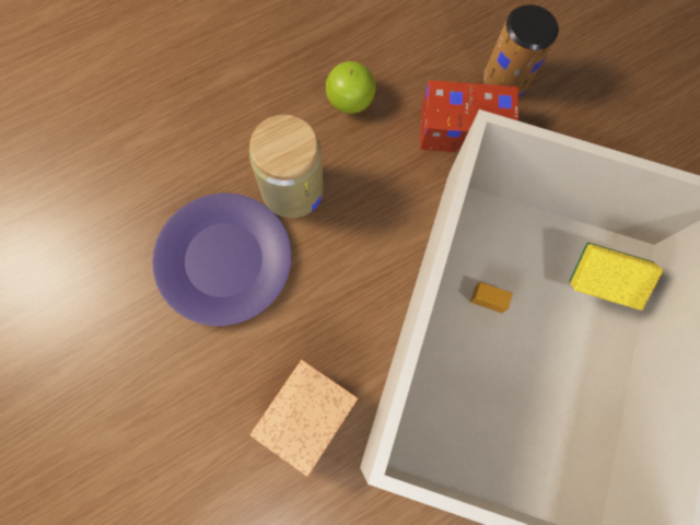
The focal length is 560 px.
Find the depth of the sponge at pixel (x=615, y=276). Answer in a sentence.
It's 66.8 cm away.
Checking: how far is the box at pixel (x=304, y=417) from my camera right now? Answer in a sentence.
Its depth is about 61.9 cm.
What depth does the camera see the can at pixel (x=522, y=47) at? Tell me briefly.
Roughly 69.5 cm from the viewpoint.
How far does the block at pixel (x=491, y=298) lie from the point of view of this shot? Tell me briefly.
Close to 69.7 cm.
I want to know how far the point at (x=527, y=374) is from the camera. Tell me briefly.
70.3 cm, roughly.
